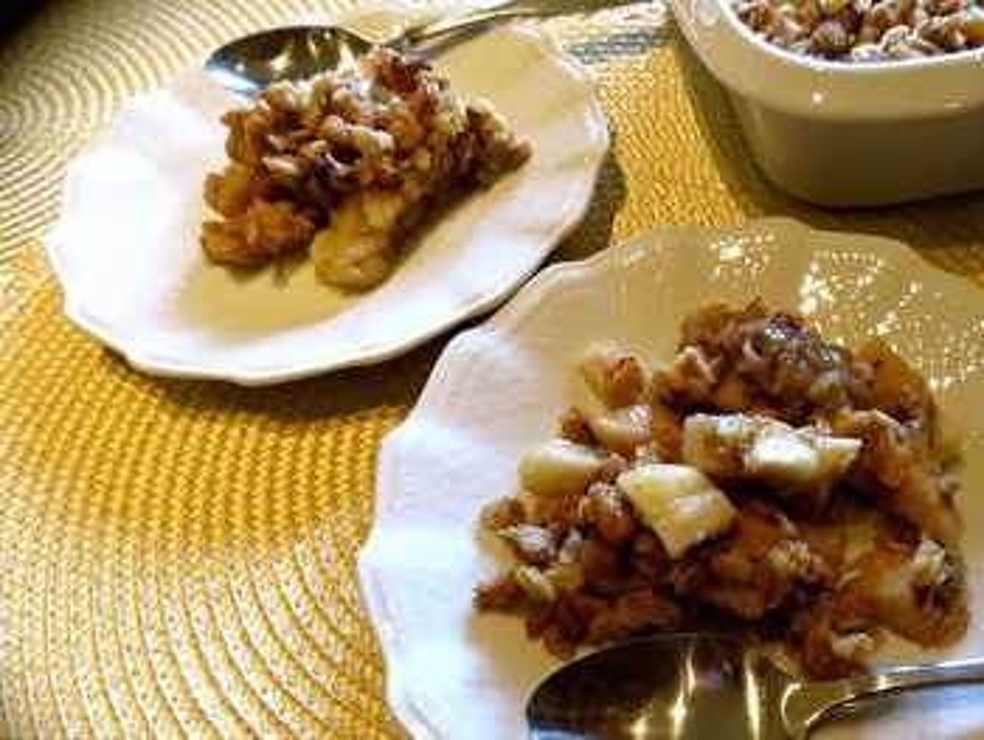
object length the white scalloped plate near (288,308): 0.174 meters.
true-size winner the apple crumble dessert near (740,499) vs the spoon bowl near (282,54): The apple crumble dessert.
